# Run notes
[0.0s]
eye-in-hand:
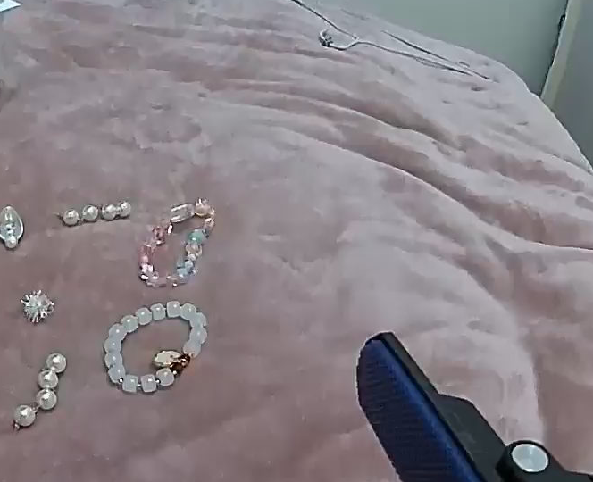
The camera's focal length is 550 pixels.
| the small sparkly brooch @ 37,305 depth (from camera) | 30.9cm |
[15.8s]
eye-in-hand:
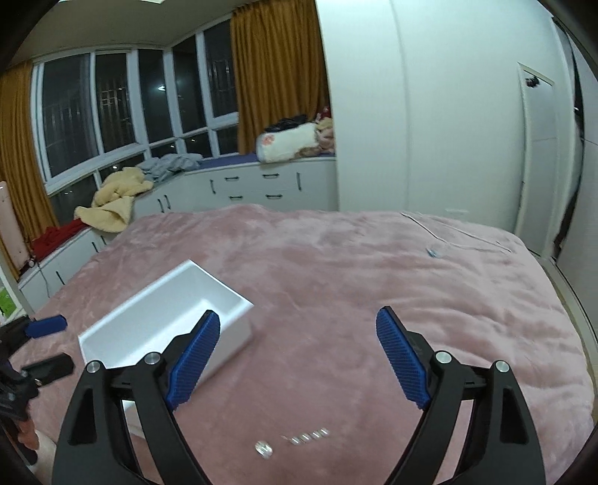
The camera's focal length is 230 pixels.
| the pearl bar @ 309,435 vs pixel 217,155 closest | the pearl bar @ 309,435 |
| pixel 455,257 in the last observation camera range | 47.8cm |
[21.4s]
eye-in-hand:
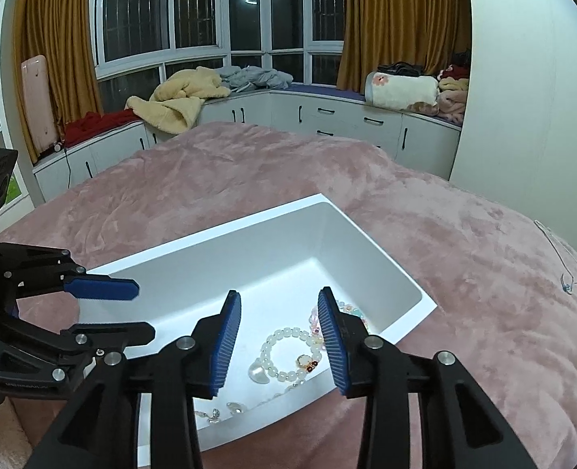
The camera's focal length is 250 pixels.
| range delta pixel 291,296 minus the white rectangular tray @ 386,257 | 7.8cm |
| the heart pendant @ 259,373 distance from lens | 22.9cm |
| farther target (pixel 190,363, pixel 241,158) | pixel 241,158 |
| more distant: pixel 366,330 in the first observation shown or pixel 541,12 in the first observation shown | pixel 541,12 in the first observation shown |
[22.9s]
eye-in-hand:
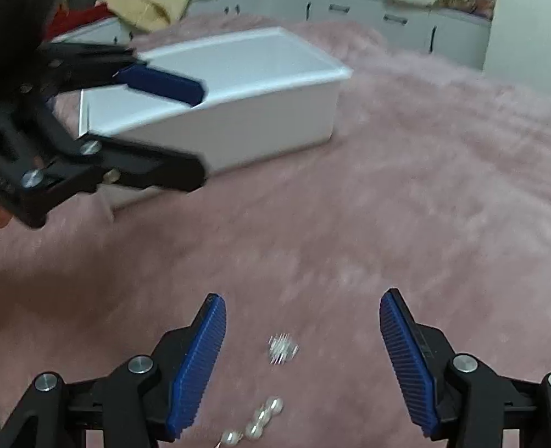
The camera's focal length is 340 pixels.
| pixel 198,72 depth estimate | 42.7cm |
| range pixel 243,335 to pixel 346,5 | 187.8cm |
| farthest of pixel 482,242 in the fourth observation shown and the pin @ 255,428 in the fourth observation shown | pixel 482,242 in the fourth observation shown |
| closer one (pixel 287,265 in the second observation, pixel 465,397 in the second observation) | pixel 465,397 in the second observation |
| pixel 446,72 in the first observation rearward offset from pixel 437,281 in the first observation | 37.3cm |
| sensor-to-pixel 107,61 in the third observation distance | 111.7cm |
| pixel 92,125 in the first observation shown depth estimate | 46.7cm |
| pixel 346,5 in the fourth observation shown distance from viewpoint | 155.4cm |
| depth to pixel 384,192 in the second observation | 117.4cm |
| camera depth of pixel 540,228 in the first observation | 49.5cm |
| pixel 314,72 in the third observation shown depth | 205.1cm |
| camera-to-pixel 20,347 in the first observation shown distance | 28.7cm |
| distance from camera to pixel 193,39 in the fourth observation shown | 83.1cm |
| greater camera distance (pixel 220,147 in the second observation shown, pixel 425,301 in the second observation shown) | pixel 220,147 in the second observation shown |
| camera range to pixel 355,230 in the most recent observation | 30.8cm |
